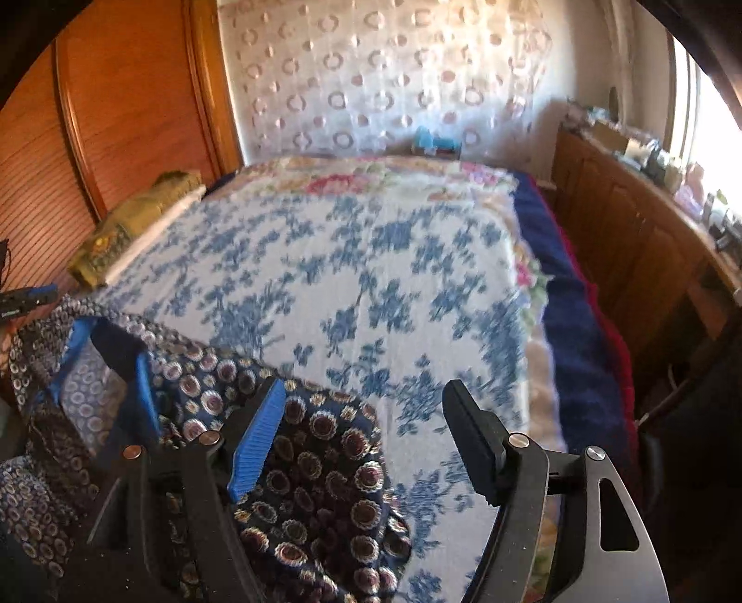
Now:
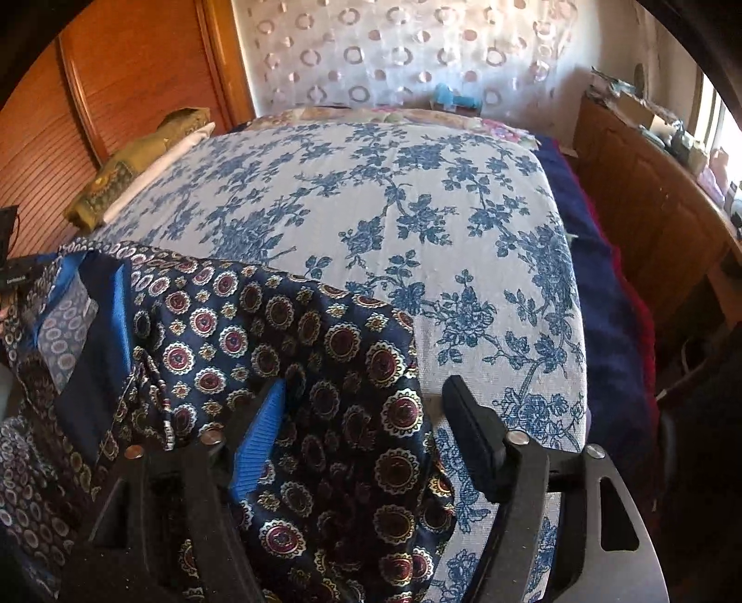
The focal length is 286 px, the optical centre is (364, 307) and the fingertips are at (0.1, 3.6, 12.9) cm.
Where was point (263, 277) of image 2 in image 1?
[256, 368]
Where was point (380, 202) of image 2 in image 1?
[355, 291]
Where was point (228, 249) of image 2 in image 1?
[227, 333]
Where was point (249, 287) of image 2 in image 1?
[245, 375]
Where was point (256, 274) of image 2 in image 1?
[251, 366]
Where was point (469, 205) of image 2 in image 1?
[432, 289]
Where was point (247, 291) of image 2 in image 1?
[244, 378]
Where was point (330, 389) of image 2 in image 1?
[313, 458]
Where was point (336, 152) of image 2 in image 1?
[318, 232]
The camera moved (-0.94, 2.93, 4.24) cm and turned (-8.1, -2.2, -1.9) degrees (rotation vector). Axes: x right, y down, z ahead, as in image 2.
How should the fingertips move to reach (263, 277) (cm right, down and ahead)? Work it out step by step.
Same point in image 1: (256, 368)
Lens distortion: too large to triangulate
Depth by eye ≈ 13.8 cm
Right of the camera ≈ -5.1 cm
Down from the camera ≈ -1.5 cm
Offset = (right, down, depth) - fingertips = (-5.1, -1.5, 13.8) - (0.1, 3.6, 12.9) = (-5.2, -5.1, 0.9) cm
Between the fingers? no
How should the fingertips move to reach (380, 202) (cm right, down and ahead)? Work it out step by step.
Same point in image 1: (355, 291)
Lens distortion: too large to triangulate
Depth by eye ≈ 20.9 cm
Right of the camera ≈ 1.2 cm
Down from the camera ≈ -8.1 cm
Offset = (right, down, depth) - fingertips = (1.2, -8.1, 20.9) - (0.1, 3.6, 12.9) = (1.1, -11.7, 8.0) cm
Between the fingers? no
